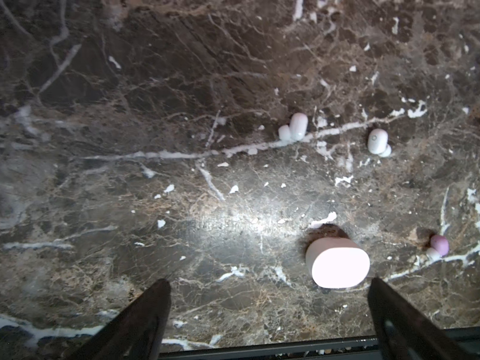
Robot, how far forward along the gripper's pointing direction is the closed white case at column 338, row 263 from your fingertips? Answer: 2.8 in
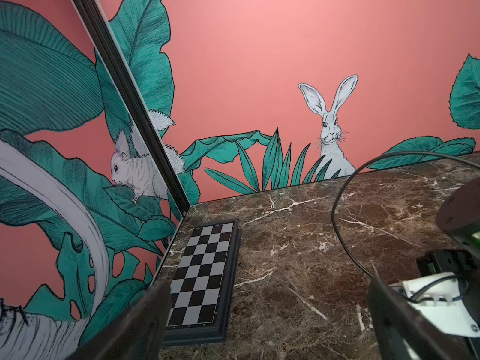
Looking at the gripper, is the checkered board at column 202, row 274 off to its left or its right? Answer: left
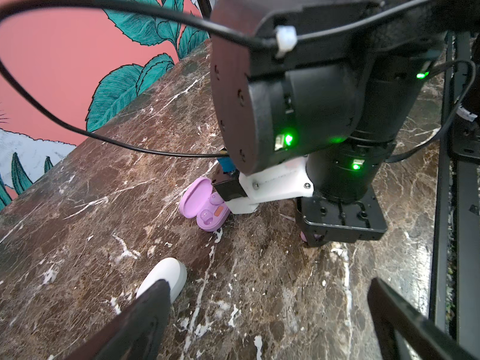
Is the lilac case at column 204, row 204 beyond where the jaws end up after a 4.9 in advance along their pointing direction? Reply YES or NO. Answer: YES
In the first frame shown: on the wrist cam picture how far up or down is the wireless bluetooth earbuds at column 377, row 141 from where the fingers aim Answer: 1.2 in up
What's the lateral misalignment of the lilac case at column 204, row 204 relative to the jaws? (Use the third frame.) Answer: 3.5 in to the left
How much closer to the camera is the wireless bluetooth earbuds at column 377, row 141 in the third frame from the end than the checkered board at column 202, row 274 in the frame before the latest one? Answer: 9.3 in
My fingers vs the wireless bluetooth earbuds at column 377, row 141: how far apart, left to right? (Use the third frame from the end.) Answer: 4.1 in to the right
